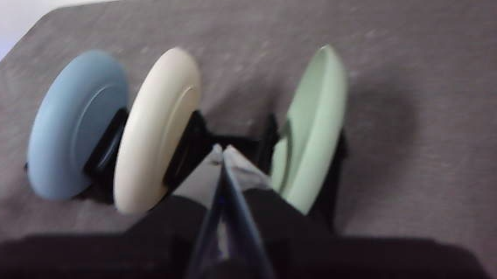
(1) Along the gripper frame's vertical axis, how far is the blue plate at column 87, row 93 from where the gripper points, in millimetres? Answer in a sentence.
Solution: The up/down move of the end effector in its own frame that lines it up with the blue plate at column 87, row 93 is 107 mm down.
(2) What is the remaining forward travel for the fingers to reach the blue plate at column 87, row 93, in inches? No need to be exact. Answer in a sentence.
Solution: Along the tool axis, the blue plate at column 87, row 93 sits beyond the tool tip by 12 in.
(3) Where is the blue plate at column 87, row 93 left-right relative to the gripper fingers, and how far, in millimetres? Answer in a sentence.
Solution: I need to move sideways to line up with the blue plate at column 87, row 93, and the move is 159 mm left.
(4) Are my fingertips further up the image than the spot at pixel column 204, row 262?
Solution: Yes.
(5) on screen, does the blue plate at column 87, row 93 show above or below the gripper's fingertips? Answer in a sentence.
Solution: In the image, the blue plate at column 87, row 93 is above the gripper's fingertips.
